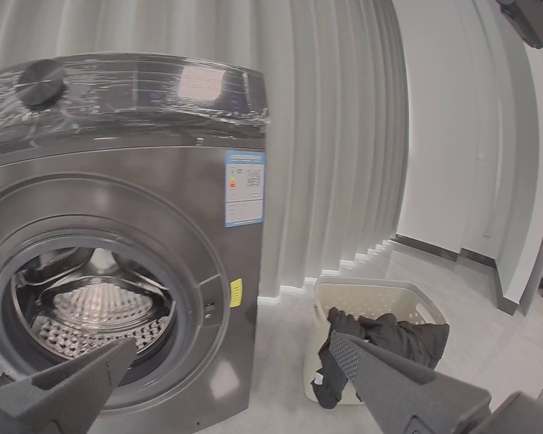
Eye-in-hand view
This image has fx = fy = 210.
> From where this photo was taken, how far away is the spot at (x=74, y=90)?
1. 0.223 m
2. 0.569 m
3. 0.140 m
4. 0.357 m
3
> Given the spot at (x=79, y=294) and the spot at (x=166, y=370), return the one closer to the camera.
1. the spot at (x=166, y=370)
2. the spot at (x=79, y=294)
1
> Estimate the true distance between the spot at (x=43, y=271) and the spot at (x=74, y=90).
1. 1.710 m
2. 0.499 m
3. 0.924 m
2
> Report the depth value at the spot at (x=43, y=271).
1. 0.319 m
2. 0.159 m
1
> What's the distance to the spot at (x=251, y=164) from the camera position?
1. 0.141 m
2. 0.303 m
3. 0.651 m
2
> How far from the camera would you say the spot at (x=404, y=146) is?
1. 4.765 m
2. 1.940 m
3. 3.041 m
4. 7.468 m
2
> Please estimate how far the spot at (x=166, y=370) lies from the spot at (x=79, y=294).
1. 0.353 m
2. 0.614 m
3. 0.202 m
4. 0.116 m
1
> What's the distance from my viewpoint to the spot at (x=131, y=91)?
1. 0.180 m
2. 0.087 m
1
